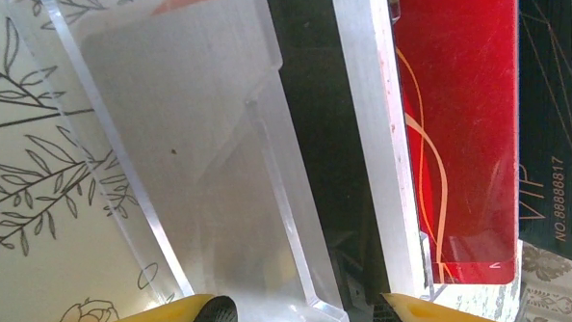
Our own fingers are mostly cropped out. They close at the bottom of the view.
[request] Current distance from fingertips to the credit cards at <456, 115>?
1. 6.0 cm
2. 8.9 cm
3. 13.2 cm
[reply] 1. 6.0 cm
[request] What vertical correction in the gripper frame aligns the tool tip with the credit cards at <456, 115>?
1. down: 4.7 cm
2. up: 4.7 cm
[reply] 2. up: 4.7 cm
